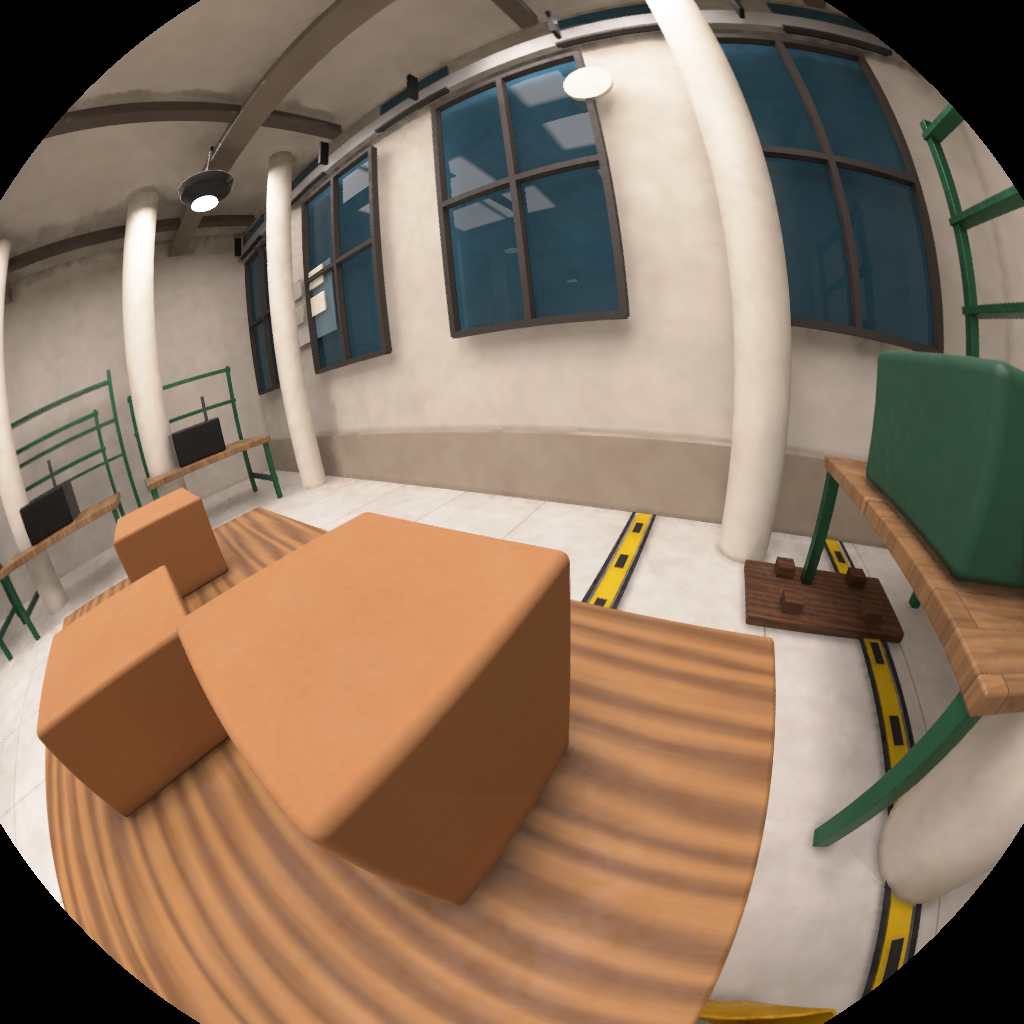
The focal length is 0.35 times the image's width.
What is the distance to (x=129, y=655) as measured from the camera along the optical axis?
227mm

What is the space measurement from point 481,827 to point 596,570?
1799mm

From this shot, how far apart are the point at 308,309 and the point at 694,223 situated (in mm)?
4047

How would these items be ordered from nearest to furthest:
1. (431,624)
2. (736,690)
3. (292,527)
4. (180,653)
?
(431,624), (180,653), (736,690), (292,527)

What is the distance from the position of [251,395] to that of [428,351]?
4.290 meters

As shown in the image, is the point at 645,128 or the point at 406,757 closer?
the point at 406,757

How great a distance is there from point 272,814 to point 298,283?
507.3cm

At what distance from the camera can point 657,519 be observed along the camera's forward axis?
2.380 m

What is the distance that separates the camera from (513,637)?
17.9 cm

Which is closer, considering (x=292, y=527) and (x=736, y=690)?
(x=736, y=690)

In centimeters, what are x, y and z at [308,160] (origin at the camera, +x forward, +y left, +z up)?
(256.4, 268.4, 463.7)

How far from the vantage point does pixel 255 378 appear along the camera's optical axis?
4920 mm

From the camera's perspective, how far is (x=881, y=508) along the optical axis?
701 mm

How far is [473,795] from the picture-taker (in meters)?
0.164

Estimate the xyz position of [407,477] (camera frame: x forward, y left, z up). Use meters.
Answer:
(3.601, 1.075, 0.355)

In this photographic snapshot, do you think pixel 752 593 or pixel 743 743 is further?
pixel 752 593

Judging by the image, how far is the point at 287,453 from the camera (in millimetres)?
4907

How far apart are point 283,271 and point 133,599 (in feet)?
14.337

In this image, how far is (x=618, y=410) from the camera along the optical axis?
2.397 m

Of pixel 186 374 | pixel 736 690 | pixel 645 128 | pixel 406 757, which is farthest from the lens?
pixel 186 374

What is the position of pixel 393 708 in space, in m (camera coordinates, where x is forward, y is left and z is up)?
(0.130, 0.050, -0.082)

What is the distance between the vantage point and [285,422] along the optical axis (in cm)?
483.8

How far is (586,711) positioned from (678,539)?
1965 millimetres
